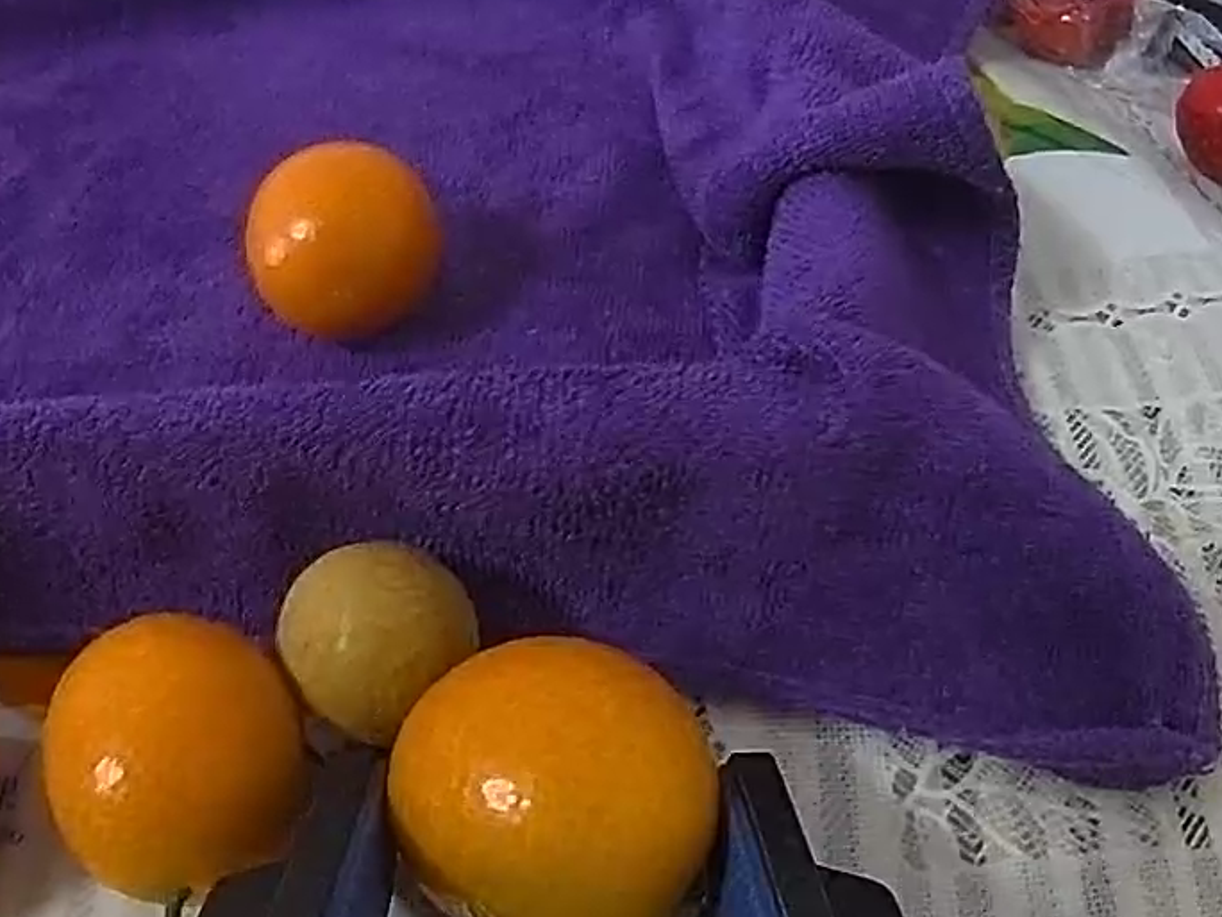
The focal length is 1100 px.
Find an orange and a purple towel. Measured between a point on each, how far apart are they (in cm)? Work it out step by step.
Orange: pixel (554, 799), depth ≈ 10.1 cm
Purple towel: pixel (104, 143), depth ≈ 23.7 cm
Gap across the image ≈ 15.6 cm
Depth gap = 23.7 - 10.1 = 13.6 cm
Straight-line distance = √(gap across the image² + depth gap²) = √(15.6² + 13.6²) = 20.7 cm
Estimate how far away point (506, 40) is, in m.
0.25
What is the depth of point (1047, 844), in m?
0.12
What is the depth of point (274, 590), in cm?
13.4
